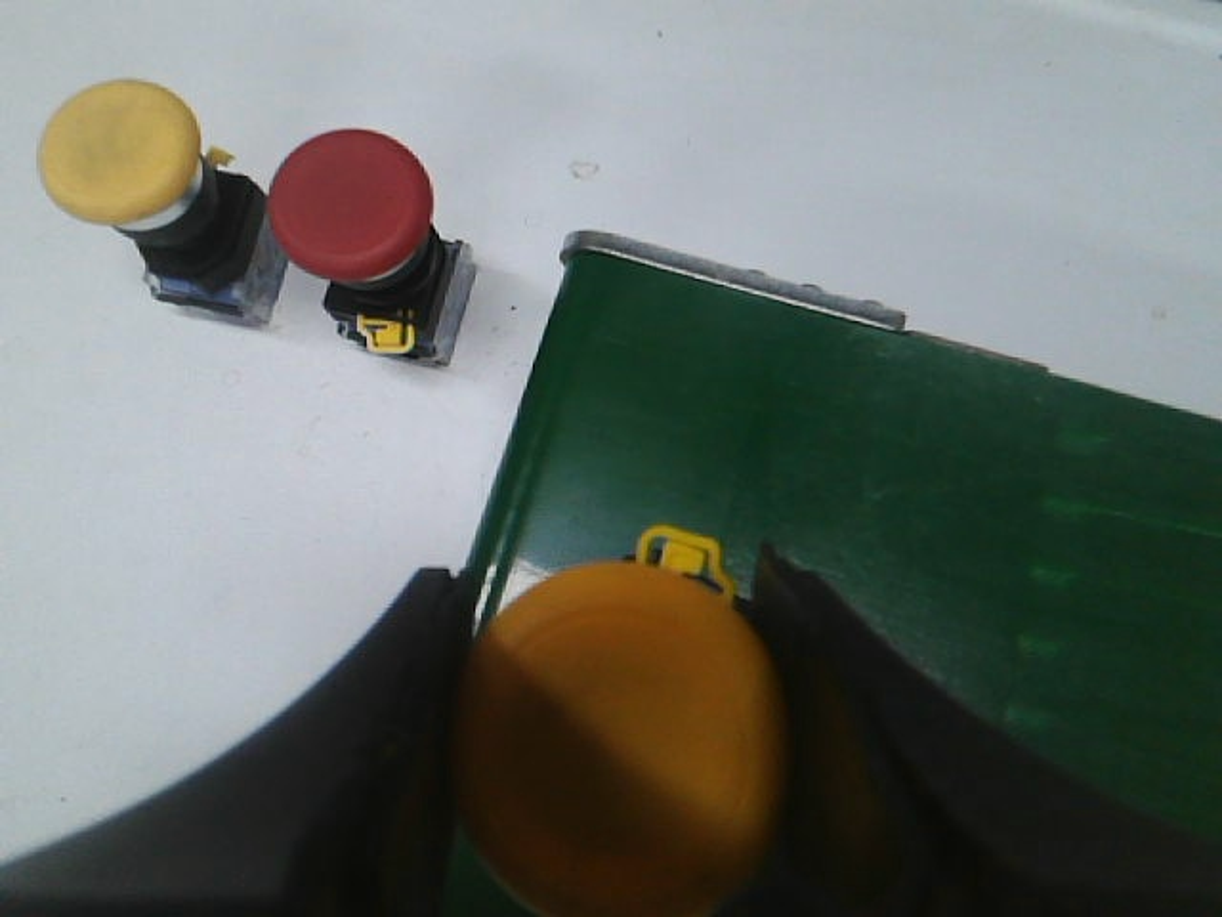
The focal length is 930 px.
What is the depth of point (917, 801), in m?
0.075
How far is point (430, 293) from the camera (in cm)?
25.5
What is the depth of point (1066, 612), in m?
0.197
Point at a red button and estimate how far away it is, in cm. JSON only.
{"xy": [350, 199], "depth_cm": 21.8}
